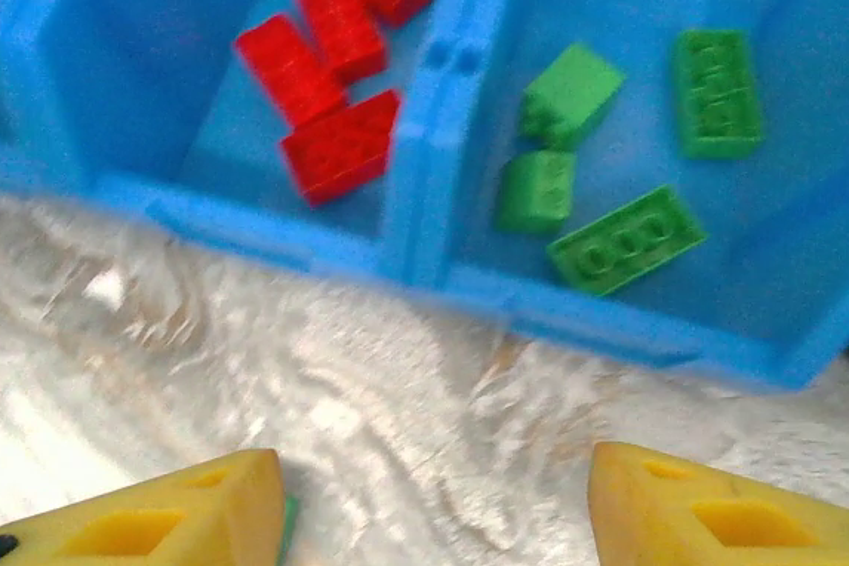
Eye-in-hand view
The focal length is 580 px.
Would a straight-line move of 9 centimetres from the gripper's fingertips be too short to reach the blue bin at (799, 262)?
Yes
Relative to the green brick at (651, 231), is the blue bin at (799, 262) on the left or the right in the image?
right
